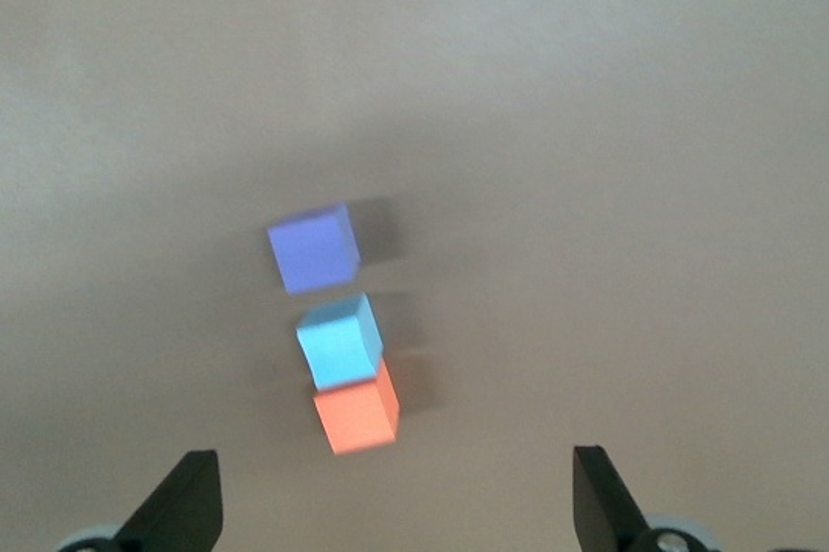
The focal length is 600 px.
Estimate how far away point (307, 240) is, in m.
0.517
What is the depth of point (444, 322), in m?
0.604
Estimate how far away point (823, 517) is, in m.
0.655
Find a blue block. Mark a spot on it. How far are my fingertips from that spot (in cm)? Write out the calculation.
Where the fingertips would meet: at (397, 456), depth ~ 16.4 cm
Blue block: at (337, 333), depth ~ 54.2 cm
Ahead = object depth - fingertip depth = 54.2 - 16.4 = 37.8 cm
Right of the fingertips ~ -7.9 cm
Down from the fingertips ~ 2.5 cm
Straight-line distance = sqrt(ahead**2 + right**2 + down**2) = sqrt(37.8**2 + (-7.9)**2 + 2.5**2) = 38.7 cm
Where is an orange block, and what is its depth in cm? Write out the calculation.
Pixel: (359, 413)
Opposite edges: (324, 425), (396, 397)
Size in pixels = sqrt((396 - 324)**2 + (425 - 397)**2) = 77 px
True size ~ 7.5 cm
Distance = focal length * true size / size in pixels = 600 * 7.5 / 77 = 58.4 cm
